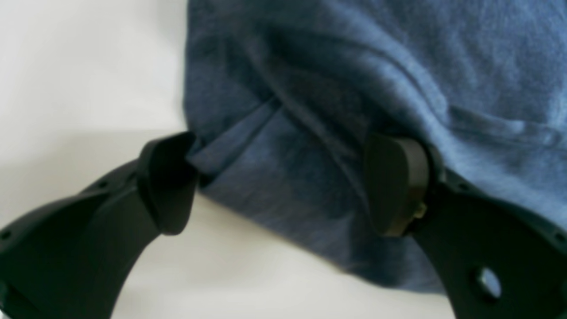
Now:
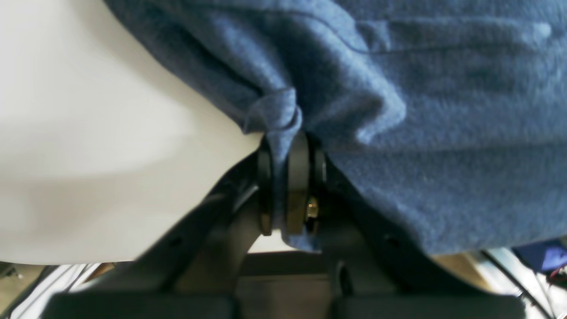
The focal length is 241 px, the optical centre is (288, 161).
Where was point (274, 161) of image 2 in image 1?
moved
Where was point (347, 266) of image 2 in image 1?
on the gripper
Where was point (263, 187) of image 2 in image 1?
moved
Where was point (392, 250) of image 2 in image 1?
on the gripper
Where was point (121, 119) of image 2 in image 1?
out of view
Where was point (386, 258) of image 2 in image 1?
on the gripper
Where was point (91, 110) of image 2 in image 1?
out of view
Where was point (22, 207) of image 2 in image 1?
out of view
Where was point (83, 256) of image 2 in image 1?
out of view
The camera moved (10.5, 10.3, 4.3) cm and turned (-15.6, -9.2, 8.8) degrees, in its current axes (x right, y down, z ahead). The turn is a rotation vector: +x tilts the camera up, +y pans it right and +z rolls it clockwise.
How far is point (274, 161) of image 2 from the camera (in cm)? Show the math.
Match in image 1: it moved, so can't triangulate
Depth by eye ≈ 9.2 cm
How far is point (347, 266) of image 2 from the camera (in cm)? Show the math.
Match in image 1: it moves with the camera, so can't triangulate
Depth by eye ≈ 7.2 cm
